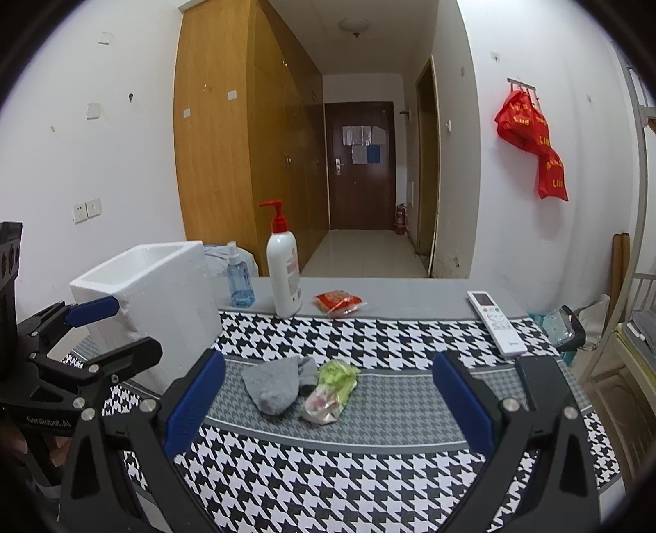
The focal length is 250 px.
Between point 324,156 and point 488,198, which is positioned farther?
point 324,156

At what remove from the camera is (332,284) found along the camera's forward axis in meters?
0.54

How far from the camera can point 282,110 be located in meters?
1.65

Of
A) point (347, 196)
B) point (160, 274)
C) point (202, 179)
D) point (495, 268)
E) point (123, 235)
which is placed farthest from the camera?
point (347, 196)

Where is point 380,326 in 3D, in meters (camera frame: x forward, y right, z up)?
(0.395, 0.083, -0.077)

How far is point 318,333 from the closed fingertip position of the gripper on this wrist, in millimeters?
264

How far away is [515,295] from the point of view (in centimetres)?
122.6

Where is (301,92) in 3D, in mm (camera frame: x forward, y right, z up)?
(2073, -275, 1929)

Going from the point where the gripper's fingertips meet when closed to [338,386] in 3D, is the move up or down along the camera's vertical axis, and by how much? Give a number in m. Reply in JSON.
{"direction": "down", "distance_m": 0.078}

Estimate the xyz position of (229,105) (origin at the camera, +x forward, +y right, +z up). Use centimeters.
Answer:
(114.1, -58.4, 102.9)

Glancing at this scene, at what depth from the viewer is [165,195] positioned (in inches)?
50.98

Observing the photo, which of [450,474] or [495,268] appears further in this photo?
[495,268]

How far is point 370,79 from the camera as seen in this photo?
2.83 m

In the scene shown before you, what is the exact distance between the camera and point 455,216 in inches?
57.67

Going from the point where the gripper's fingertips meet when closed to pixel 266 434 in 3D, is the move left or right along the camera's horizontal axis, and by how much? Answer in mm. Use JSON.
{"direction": "left", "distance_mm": 67}

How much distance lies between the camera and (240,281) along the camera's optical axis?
45.5 centimetres

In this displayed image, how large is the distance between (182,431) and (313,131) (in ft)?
10.40

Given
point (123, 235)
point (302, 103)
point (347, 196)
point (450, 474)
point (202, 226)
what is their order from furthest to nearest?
point (347, 196) > point (302, 103) > point (202, 226) > point (123, 235) > point (450, 474)

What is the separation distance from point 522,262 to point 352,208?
9.439 ft

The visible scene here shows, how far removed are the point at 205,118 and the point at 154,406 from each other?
5.532ft

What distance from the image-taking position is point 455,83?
105.3 cm

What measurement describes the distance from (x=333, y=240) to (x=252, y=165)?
2112 mm

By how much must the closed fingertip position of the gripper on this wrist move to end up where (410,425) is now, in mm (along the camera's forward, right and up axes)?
(95, 86, -119)

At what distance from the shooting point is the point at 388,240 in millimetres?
3330

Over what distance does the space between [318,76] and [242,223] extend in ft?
9.34

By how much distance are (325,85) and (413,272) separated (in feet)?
9.99

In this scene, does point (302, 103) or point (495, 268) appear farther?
point (302, 103)
